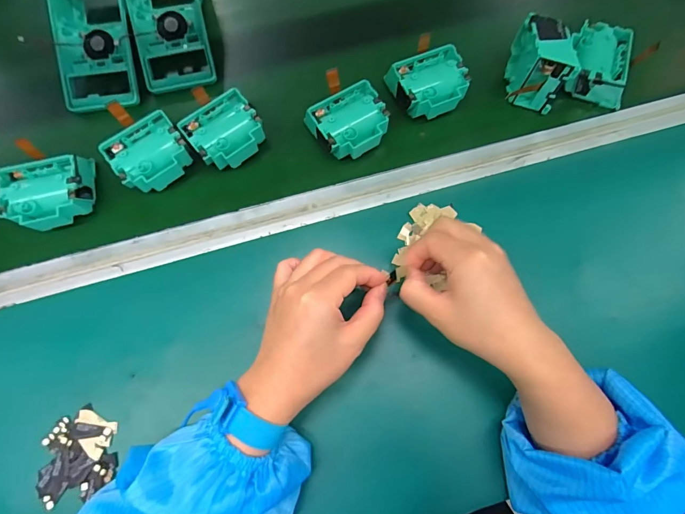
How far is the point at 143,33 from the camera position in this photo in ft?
1.483

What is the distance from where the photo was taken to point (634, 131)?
41.2 cm

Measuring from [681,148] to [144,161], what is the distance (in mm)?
578

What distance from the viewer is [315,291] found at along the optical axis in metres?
0.274

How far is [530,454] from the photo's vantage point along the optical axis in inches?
11.22

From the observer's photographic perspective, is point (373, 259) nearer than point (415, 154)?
Yes

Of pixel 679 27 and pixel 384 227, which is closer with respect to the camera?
pixel 384 227

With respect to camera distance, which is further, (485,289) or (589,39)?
(589,39)

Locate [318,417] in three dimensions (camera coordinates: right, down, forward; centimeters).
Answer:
(-2.3, 15.3, 35.5)

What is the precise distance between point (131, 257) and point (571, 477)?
17.07 inches

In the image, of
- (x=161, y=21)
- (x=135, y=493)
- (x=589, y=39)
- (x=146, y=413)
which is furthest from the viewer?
(x=161, y=21)

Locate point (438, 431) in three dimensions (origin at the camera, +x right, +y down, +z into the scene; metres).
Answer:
(0.097, 0.176, 0.371)

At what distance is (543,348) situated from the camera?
0.893 ft

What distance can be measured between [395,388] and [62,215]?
1.217ft

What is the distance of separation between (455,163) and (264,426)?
325mm

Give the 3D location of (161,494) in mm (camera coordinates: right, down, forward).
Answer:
(-120, 159, 251)

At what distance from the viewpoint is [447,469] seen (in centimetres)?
37.2

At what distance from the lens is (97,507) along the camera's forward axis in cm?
28.7

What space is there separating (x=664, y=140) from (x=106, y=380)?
634 millimetres

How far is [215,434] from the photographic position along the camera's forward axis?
27.4 cm

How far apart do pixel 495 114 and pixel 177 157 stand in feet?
1.165

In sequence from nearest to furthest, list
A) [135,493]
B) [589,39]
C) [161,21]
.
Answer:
[135,493] → [589,39] → [161,21]

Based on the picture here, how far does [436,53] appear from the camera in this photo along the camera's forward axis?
1.352 feet
